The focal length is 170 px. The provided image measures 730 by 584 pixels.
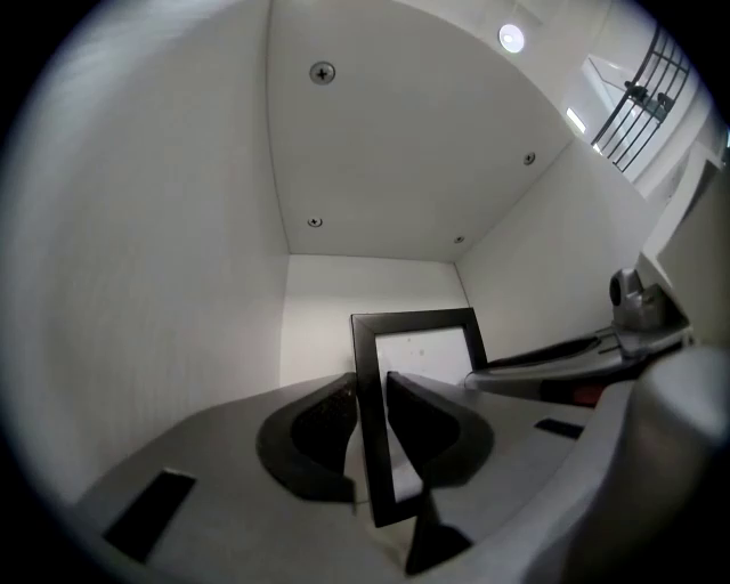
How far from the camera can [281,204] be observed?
0.460ft

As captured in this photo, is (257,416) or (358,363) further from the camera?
(358,363)

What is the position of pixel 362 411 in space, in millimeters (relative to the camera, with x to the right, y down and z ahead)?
(-4, 81, 102)

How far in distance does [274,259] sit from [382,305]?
0.126 m

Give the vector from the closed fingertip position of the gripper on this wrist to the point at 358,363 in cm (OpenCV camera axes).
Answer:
(-1.4, -0.4, 0.1)

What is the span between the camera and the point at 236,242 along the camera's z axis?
0.073 metres

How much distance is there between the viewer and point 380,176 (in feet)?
0.425

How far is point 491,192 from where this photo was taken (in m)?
0.143

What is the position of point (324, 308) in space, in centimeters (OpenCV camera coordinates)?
(-4.8, 2.0, 18.5)

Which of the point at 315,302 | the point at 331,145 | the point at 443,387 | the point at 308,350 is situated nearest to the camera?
the point at 443,387

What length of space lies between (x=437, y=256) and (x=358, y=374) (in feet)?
0.671

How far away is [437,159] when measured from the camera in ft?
0.379

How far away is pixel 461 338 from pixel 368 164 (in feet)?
0.530

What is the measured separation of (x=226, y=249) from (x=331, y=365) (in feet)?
0.444

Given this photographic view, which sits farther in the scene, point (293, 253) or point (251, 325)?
point (293, 253)

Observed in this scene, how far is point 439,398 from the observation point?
64 millimetres

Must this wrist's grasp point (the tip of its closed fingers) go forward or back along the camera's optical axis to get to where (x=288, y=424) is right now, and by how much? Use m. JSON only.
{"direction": "back", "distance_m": 0.065}

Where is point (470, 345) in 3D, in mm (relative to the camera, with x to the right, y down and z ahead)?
(87, 47, 131)

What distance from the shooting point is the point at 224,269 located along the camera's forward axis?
64 millimetres

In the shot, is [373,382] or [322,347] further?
[322,347]

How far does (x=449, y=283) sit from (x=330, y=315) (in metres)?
0.181

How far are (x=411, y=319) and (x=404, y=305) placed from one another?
0.084 metres

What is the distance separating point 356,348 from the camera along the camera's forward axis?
11.4cm

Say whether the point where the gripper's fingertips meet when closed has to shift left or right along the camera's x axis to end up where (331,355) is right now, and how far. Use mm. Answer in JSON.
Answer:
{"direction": "left", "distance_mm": 45}

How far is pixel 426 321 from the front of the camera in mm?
129

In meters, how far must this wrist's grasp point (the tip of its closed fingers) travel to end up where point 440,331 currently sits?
0.059

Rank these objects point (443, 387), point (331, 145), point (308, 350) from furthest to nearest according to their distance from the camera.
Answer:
point (308, 350)
point (331, 145)
point (443, 387)
